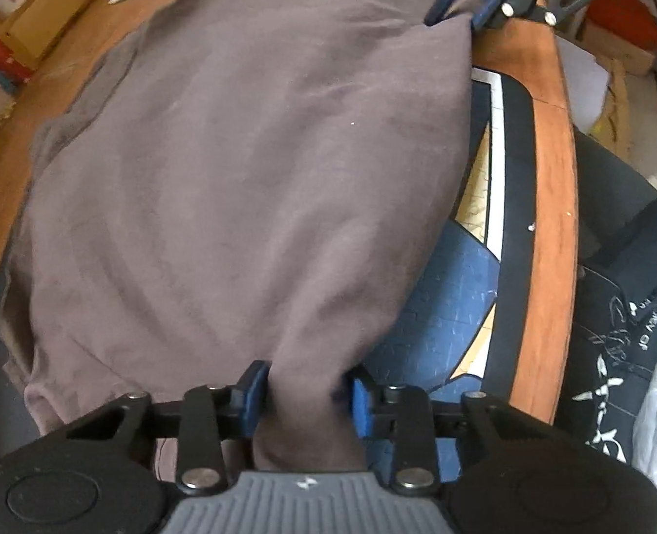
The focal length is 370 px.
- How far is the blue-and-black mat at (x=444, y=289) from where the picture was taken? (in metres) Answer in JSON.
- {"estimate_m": 0.155}
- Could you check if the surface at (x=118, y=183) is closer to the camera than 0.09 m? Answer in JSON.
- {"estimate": false}
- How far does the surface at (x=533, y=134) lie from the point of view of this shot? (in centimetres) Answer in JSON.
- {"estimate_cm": 17.0}
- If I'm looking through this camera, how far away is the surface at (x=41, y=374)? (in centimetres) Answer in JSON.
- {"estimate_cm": 15.2}
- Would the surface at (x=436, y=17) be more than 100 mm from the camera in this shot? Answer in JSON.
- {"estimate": true}
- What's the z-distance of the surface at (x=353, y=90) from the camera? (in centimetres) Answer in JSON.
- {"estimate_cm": 17.4}
